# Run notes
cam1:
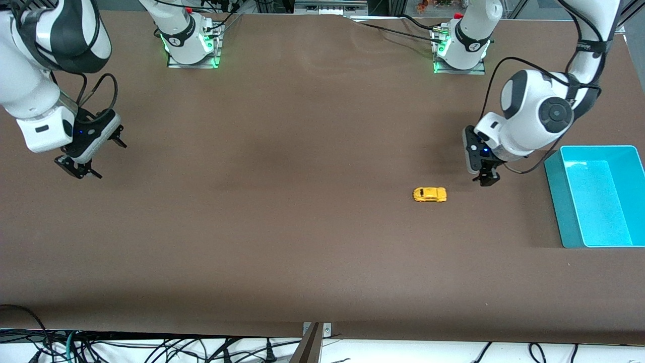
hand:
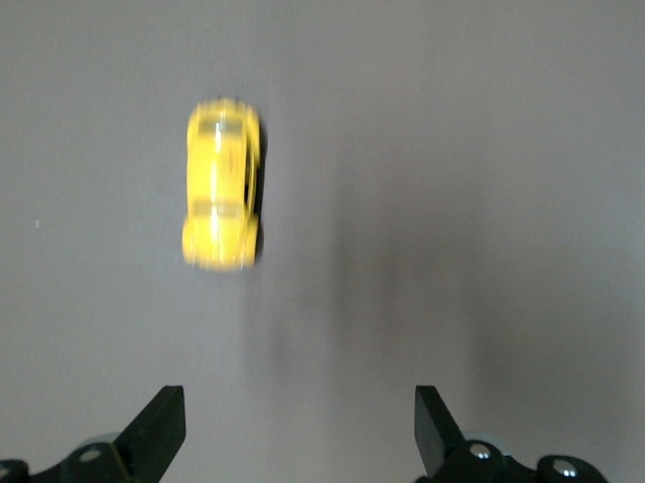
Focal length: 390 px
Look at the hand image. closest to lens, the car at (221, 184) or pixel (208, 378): the car at (221, 184)
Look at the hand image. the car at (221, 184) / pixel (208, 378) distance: 5.4 inches
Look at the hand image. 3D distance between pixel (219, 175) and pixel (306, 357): 5.5 inches
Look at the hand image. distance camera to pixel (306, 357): 11.0 inches
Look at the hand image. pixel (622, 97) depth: 11.2 inches
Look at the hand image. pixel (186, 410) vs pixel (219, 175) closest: pixel (219, 175)
